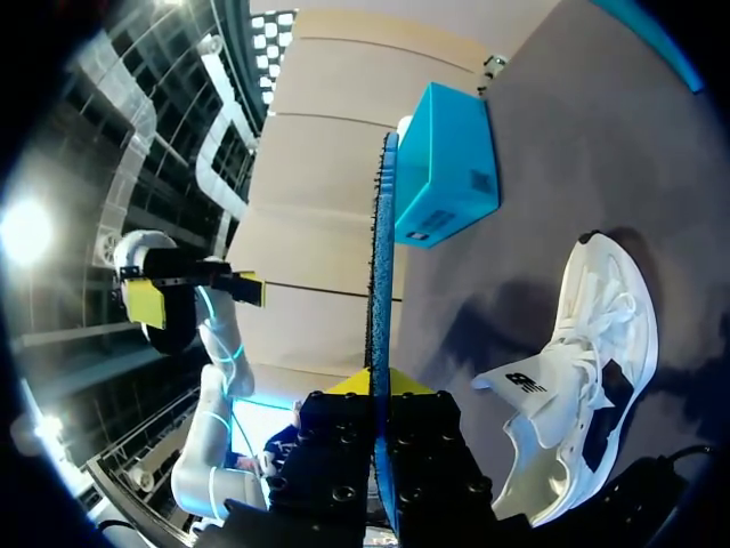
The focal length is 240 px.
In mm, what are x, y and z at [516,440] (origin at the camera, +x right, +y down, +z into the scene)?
(115, 136, 148)

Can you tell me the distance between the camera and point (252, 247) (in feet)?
5.19

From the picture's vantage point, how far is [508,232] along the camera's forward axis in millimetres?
357

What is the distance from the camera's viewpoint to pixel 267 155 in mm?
1594

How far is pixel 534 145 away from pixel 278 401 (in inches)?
85.53

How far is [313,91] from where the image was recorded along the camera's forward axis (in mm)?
1469

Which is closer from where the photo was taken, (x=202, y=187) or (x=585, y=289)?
(x=585, y=289)

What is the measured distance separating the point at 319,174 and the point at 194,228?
4538mm

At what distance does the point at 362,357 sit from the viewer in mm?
1822

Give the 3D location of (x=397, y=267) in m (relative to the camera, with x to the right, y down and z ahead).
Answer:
(0.119, -0.096, 1.742)

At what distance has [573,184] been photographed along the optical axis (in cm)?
21.4

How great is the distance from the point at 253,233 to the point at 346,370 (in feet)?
4.29

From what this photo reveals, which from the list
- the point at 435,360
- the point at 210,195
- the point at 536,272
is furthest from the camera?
the point at 210,195

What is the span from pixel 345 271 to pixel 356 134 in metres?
1.10

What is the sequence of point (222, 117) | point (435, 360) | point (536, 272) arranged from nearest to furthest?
point (536, 272), point (435, 360), point (222, 117)

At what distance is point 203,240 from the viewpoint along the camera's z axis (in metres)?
4.60

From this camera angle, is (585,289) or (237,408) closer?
(585,289)

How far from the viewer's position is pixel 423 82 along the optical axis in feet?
5.01

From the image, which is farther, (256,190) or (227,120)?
(227,120)

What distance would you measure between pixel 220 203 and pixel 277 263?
4.91 metres

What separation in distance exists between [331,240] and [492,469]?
1.66 m

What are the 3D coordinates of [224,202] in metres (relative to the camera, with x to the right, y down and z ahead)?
(-3.959, -1.973, 4.888)

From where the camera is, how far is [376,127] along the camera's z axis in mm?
1654
